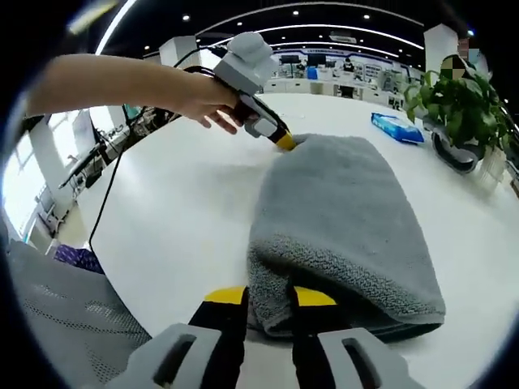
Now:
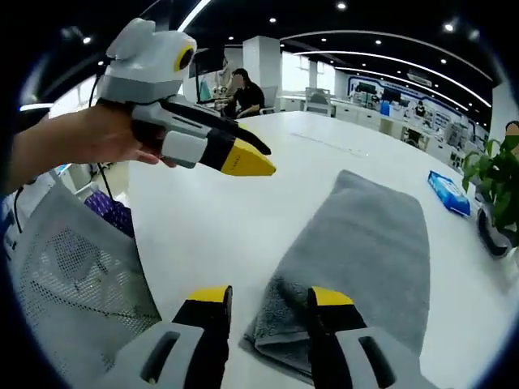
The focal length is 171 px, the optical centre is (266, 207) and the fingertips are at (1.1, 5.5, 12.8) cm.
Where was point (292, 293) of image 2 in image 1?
[276, 257]
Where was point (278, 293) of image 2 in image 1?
[262, 264]
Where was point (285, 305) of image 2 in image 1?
[275, 274]
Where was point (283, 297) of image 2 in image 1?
[268, 266]
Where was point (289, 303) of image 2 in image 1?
[278, 270]
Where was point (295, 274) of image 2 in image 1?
[272, 236]
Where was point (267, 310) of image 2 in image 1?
[258, 287]
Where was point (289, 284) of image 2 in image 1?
[268, 249]
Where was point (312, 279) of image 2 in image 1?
[292, 235]
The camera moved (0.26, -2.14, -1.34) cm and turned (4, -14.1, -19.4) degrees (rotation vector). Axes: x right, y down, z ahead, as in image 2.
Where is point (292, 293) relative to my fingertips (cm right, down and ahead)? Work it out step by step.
Match in image 1: (276, 257)
Lens distortion: too large to triangulate
Depth by eye ≈ 14.5 cm
Right of the camera ≈ 2.4 cm
Down from the camera ≈ 8.2 cm
From the fingertips = (right, down, depth) − fingertips = (2.4, 8.2, 14.5) − (1.1, 5.5, 12.8) = (1.3, 2.7, 1.7) cm
If I closed now, would that point be between the fingertips? no
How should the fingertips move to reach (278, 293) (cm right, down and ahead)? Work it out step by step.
Match in image 1: (262, 264)
Lens distortion: too large to triangulate
Depth by eye ≈ 15.0 cm
Right of the camera ≈ 1.1 cm
Down from the camera ≈ 8.4 cm
From the fingertips = (right, down, depth) − fingertips = (1.1, 8.4, 15.0) − (1.1, 5.5, 12.8) = (0.0, 2.9, 2.2) cm
If I closed now, would that point be between the fingertips? no
